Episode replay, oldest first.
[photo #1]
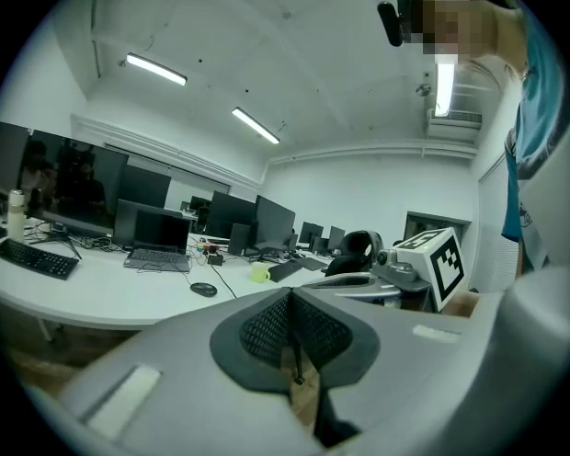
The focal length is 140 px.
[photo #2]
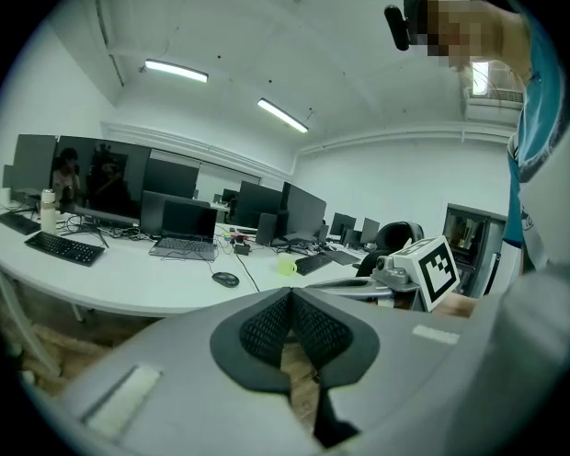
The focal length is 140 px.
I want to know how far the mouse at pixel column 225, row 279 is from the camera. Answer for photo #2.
19.0 inches
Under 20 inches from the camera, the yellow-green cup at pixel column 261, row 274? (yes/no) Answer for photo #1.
No
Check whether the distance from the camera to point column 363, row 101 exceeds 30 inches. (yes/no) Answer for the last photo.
Yes
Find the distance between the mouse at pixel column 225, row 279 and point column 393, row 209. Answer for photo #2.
101.7 inches
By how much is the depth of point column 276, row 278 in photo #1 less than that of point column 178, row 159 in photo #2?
77.9 inches
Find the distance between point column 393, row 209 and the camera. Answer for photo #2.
77.3 inches
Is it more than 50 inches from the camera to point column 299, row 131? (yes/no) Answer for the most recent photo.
Yes
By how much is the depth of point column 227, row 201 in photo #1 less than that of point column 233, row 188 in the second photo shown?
103.4 inches
